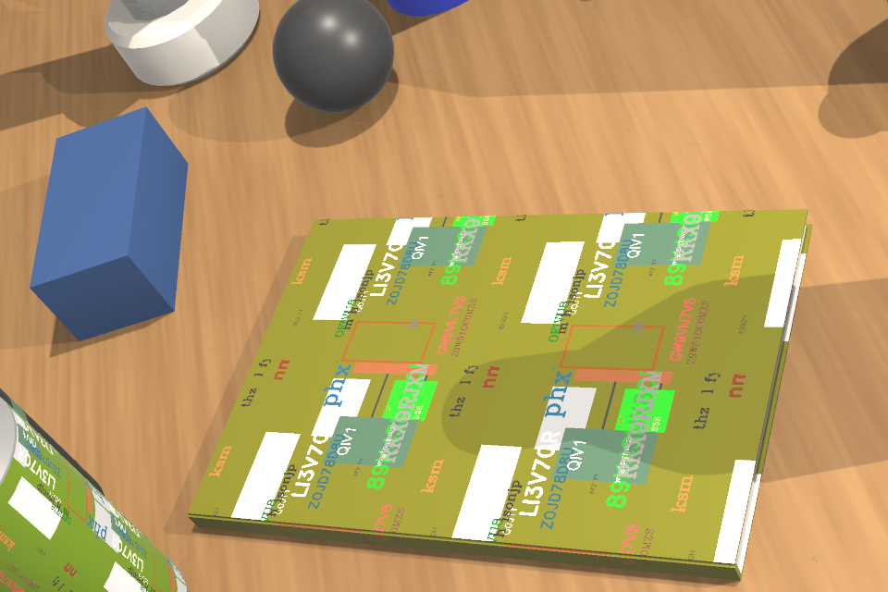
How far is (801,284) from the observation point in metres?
0.547

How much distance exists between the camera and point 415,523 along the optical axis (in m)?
0.534

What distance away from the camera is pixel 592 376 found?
54.5cm

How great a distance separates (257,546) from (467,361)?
0.350 ft

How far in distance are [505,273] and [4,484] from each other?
21.6 centimetres

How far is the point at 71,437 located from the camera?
25.35 inches

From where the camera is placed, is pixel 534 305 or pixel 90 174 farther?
pixel 90 174

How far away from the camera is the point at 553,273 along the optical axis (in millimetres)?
584

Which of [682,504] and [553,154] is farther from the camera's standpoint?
[553,154]

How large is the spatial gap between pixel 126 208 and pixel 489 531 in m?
0.244

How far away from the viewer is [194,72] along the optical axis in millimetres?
768

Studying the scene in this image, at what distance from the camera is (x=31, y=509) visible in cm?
48.0

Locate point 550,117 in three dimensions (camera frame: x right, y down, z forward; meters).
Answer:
(0.047, -0.079, 0.655)

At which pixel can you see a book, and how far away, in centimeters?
(520, 388), 55.4 centimeters

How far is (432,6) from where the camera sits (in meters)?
0.729

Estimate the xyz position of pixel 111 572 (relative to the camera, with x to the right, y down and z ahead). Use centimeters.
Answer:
(-11.5, 9.5, 51.5)

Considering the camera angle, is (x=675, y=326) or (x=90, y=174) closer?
(x=675, y=326)

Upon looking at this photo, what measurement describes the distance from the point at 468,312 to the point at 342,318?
5.7 cm
